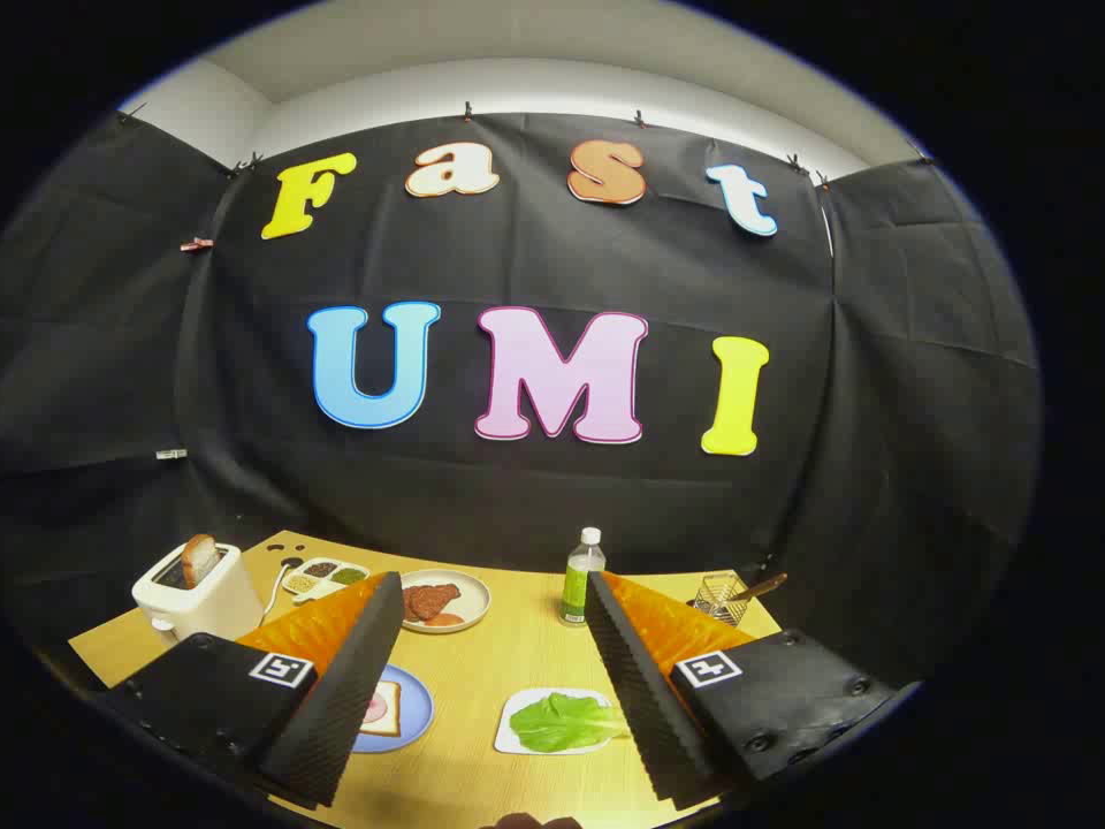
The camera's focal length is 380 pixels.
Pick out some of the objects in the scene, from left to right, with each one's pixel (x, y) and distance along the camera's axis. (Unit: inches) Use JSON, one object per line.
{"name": "colorful letter cutout", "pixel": [312, 181], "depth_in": 30.5}
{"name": "colorful letter cutout", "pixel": [336, 393], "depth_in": 33.0}
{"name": "brown meat", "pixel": [425, 601], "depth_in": 23.8}
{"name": "colorful letter cutout", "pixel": [465, 168], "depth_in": 29.2}
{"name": "white round plate", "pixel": [473, 602], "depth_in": 25.5}
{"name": "clear plastic bottle", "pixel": [587, 558], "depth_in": 21.4}
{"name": "colorful letter cutout", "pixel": [602, 365], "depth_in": 30.3}
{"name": "colorful letter cutout", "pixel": [604, 172], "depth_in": 28.1}
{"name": "wire basket", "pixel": [715, 593], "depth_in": 20.7}
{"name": "colorful letter cutout", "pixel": [740, 194], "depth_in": 26.5}
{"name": "colorful letter cutout", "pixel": [741, 359], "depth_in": 29.2}

